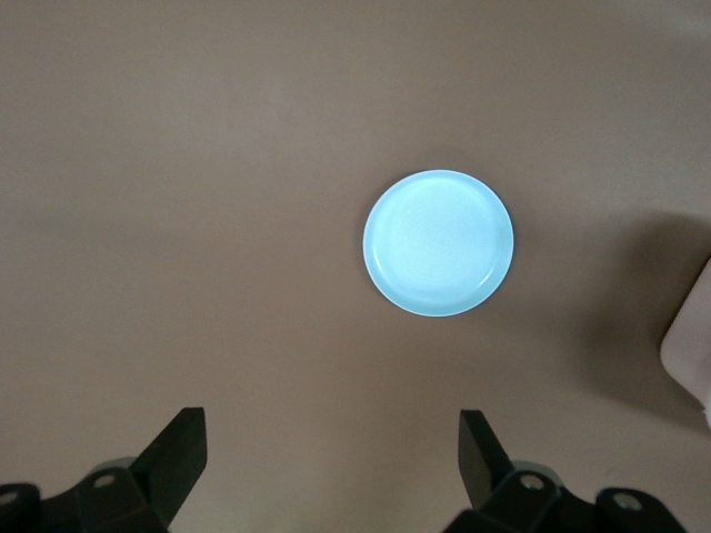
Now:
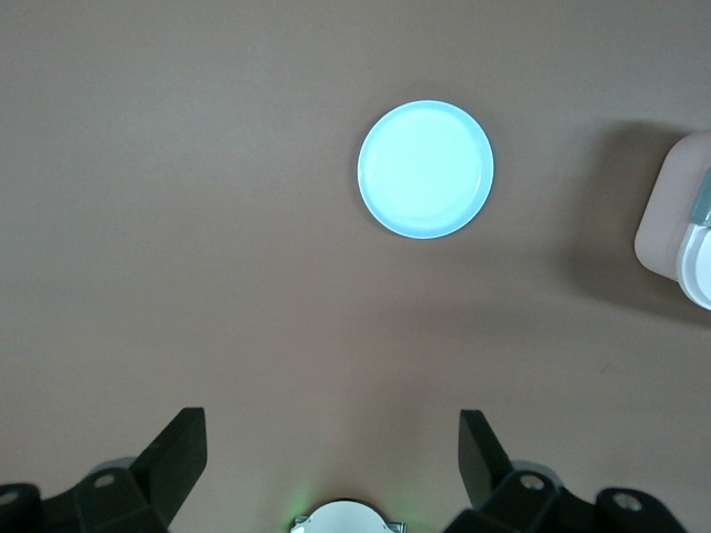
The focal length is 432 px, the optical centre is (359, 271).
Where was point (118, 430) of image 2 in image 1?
[92, 464]
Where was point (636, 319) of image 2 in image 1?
[652, 425]
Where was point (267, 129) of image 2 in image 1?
[272, 180]
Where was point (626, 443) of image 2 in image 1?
out of view
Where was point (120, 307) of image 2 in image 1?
[105, 343]
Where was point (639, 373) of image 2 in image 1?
[649, 483]
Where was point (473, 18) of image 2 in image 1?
[509, 85]
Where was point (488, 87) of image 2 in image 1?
[517, 161]
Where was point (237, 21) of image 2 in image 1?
[251, 63]
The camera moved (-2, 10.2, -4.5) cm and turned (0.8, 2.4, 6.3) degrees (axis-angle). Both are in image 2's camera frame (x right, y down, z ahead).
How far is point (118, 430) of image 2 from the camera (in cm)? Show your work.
Same point in image 1: (92, 464)
Lens distortion: small
Without the rotation = (92, 464) rotated by (-0.8, -2.4, -6.3) degrees = (89, 507)
Parallax in y = 507 − 430 = 77 px
Pixels from centre = 507 − 271 = 236 px
Depth = (focal length × move down − pixels from centre × move ahead) ÷ parallax = (432 × 10.2 − 236 × (-4.5)) ÷ 77 = (4406.4 − (-1062)) ÷ 77 = 5468.4 ÷ 77 = 71.0 cm
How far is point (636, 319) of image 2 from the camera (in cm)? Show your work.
Same point in image 1: (652, 425)
Lens distortion: small
Without the rotation = (652, 425) rotated by (-0.8, -2.4, -6.3) degrees = (642, 396)
Parallax in y = 396 − 319 = 77 px
Pixels from centre = 396 − 271 = 125 px
Depth = (focal length × move down − pixels from centre × move ahead) ÷ parallax = (432 × 10.2 − 125 × (-4.5)) ÷ 77 = (4406.4 − (-562.5)) ÷ 77 = 4968.9 ÷ 77 = 64.5 cm
